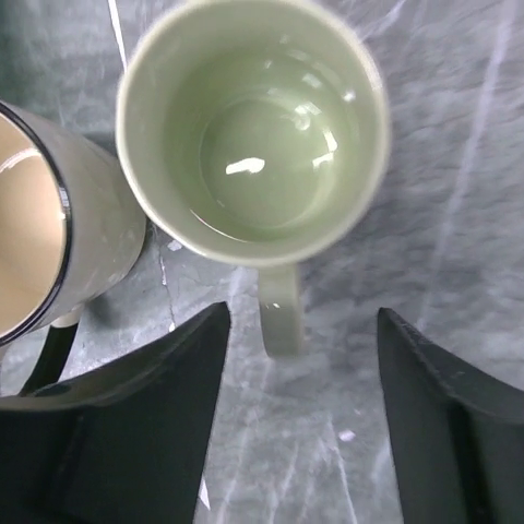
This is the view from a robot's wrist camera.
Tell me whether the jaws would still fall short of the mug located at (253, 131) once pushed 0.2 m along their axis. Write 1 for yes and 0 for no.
0
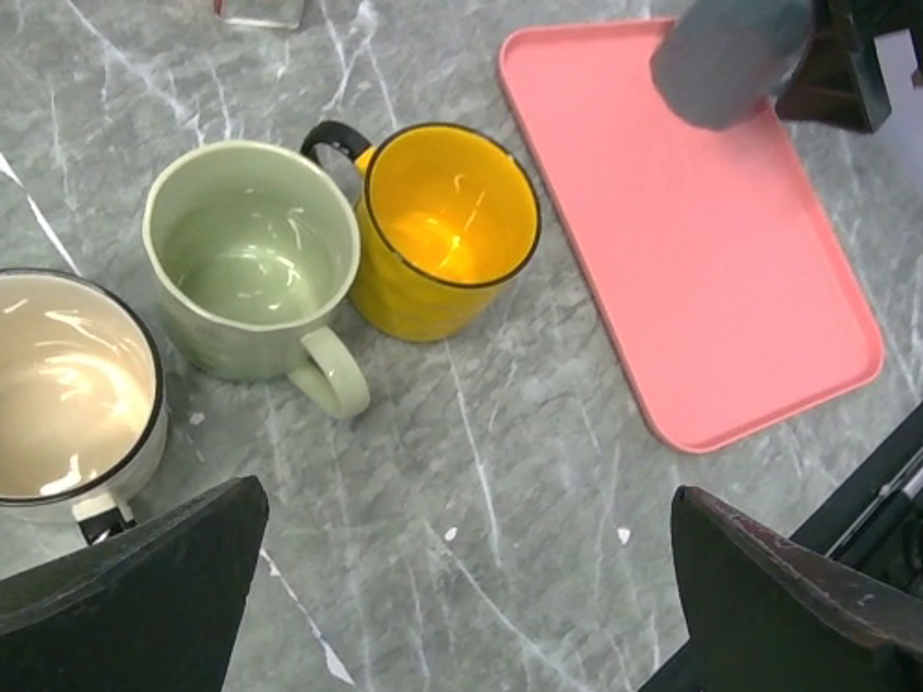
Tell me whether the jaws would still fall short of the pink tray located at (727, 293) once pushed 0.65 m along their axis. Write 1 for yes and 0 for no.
0
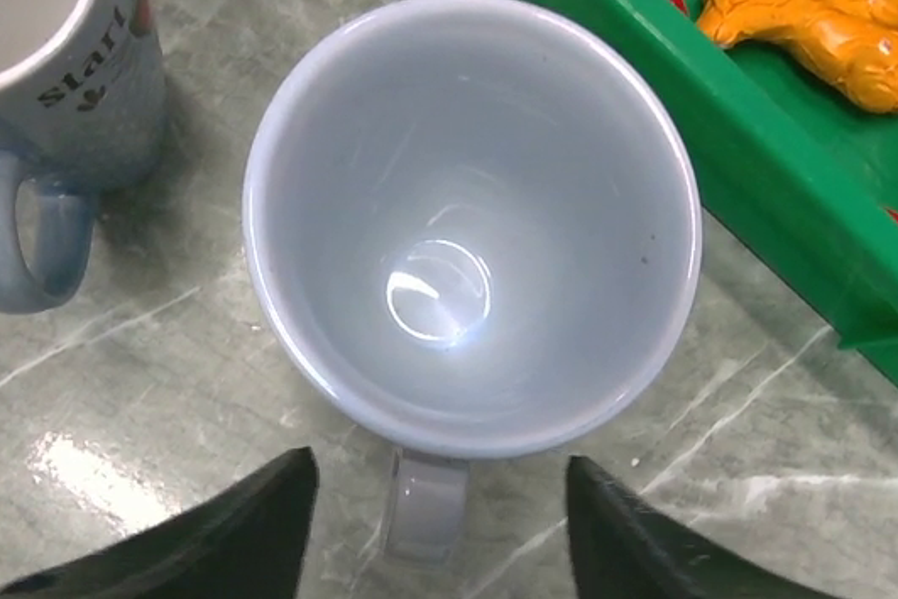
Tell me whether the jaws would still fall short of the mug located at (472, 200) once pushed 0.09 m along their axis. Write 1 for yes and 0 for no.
0
